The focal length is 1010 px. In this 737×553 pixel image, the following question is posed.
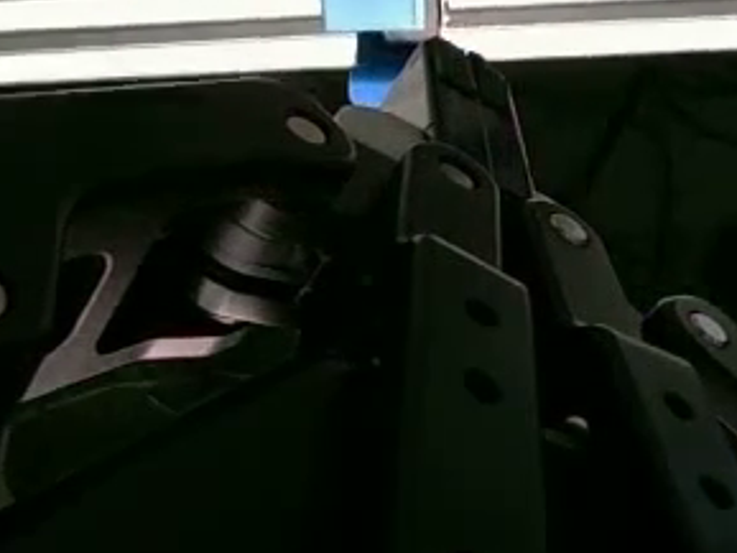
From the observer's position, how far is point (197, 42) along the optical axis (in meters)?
0.37

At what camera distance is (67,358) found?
0.322ft

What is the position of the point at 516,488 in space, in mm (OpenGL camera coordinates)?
(11, -16, -78)

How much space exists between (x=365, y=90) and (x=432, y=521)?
141 mm

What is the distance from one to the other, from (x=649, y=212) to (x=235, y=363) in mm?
1376

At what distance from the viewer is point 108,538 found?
6.8 cm

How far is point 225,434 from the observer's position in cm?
8.0

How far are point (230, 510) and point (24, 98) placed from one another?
46 mm

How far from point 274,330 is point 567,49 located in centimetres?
28.5

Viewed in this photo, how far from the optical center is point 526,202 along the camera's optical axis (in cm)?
13.1

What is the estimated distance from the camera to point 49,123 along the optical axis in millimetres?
94

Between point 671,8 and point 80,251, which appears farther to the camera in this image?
point 671,8

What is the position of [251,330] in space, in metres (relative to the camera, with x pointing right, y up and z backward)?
(-0.013, -0.006, -0.113)

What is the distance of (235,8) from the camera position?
36.4 cm

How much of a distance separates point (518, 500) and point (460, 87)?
9.1 cm

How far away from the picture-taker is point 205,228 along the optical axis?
0.11m

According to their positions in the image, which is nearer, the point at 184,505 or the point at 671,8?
the point at 184,505

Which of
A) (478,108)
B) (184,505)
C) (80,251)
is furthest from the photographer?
(478,108)

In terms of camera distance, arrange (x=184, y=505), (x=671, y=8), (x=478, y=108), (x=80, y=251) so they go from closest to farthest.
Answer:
1. (x=184, y=505)
2. (x=80, y=251)
3. (x=478, y=108)
4. (x=671, y=8)

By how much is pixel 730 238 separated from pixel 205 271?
143.7 centimetres

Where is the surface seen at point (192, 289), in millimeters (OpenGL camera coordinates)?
(-19, -1, -111)

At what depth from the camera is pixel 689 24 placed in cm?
36.1

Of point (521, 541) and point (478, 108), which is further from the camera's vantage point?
point (478, 108)
